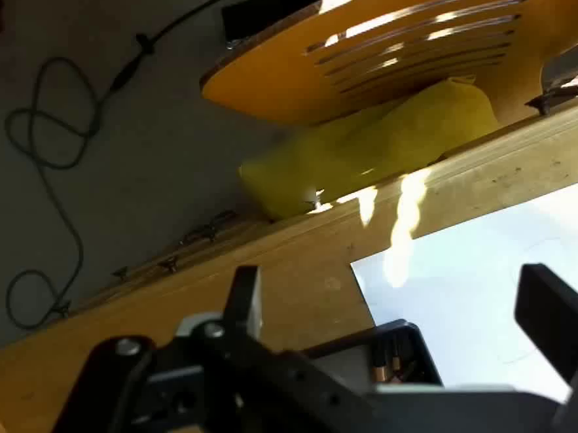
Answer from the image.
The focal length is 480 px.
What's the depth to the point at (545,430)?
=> 84 mm
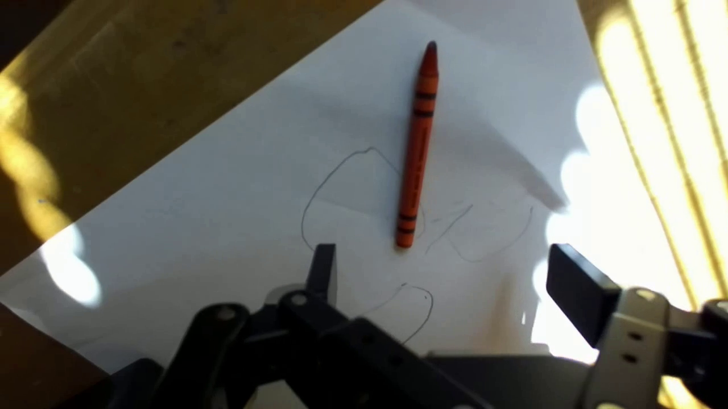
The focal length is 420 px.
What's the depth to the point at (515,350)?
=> 227 mm
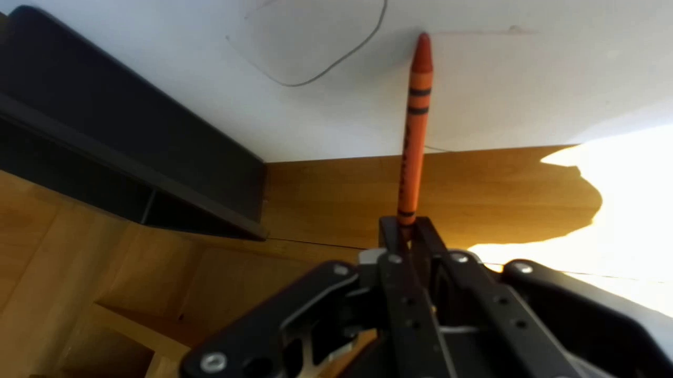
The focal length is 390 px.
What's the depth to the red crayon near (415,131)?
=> 134 mm
